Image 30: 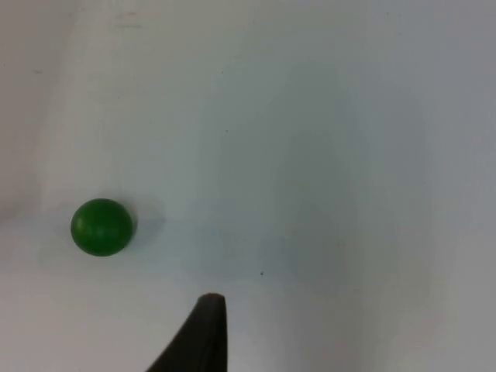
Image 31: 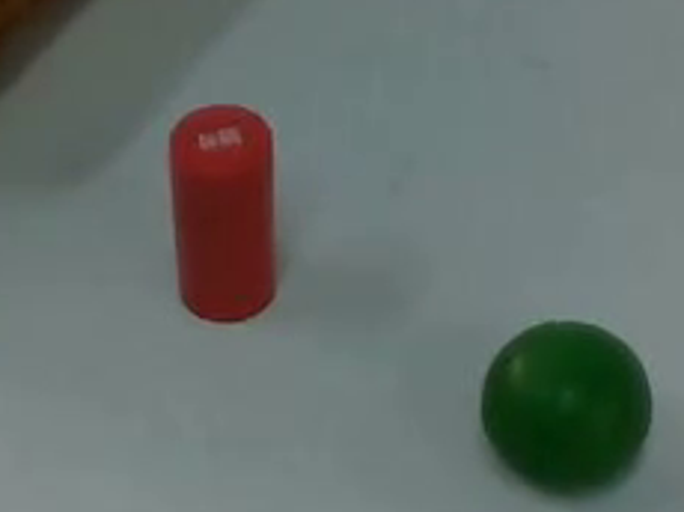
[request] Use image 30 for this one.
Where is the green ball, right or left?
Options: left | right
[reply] left
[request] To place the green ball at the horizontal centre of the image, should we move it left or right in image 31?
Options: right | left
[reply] left
